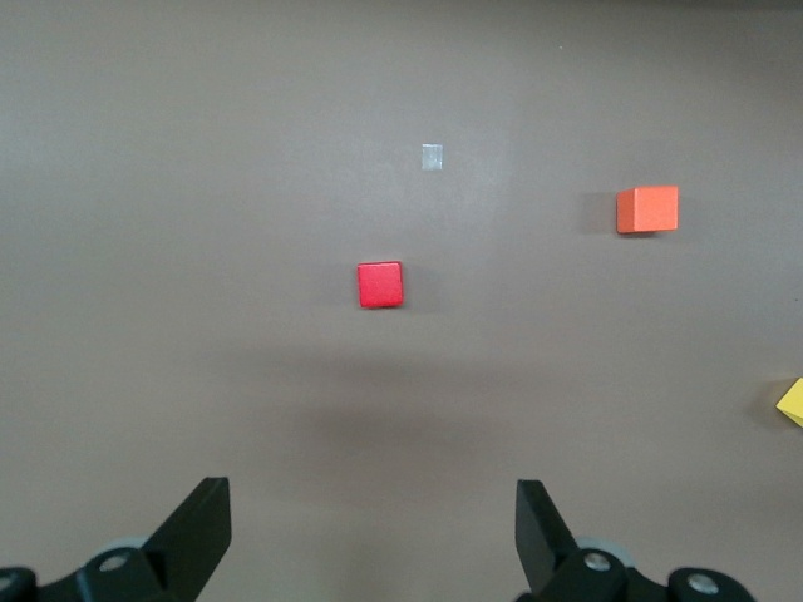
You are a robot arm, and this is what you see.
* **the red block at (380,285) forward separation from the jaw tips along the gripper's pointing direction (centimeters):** 40
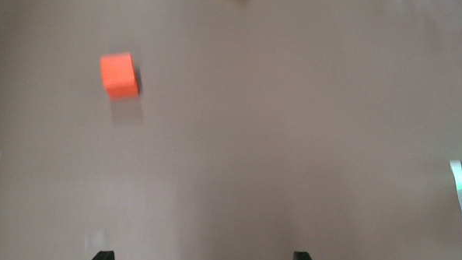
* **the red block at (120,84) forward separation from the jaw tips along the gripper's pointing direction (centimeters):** 33
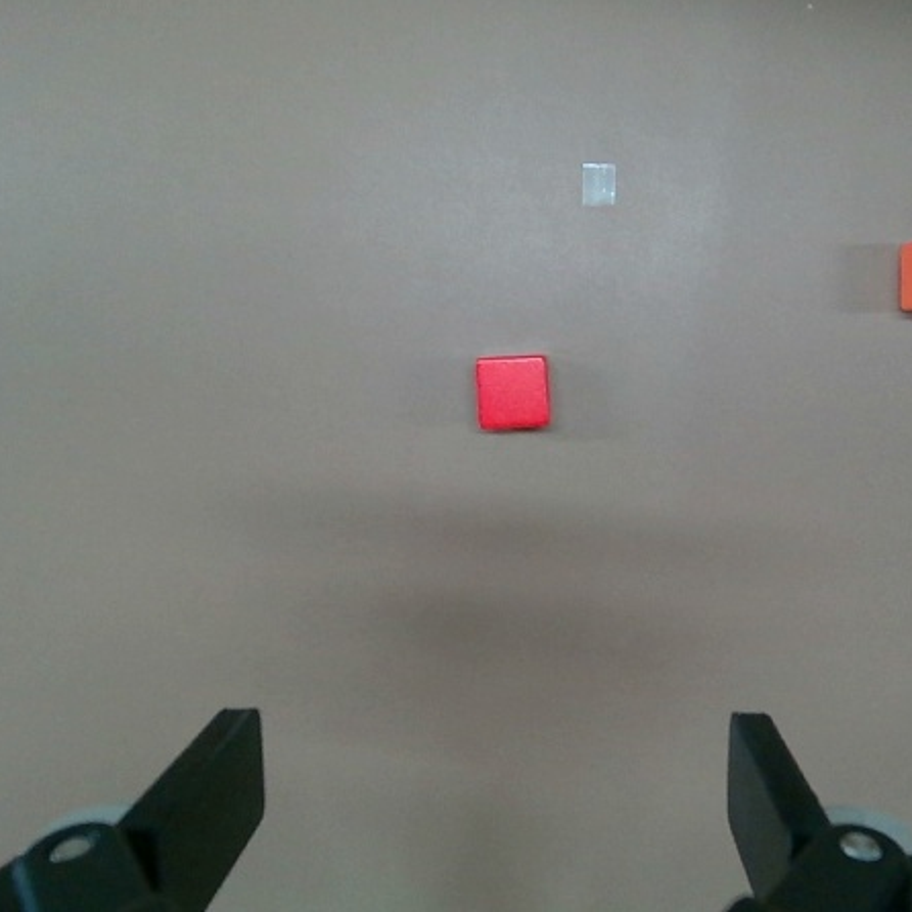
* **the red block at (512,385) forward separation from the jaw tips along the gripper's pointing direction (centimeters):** 40
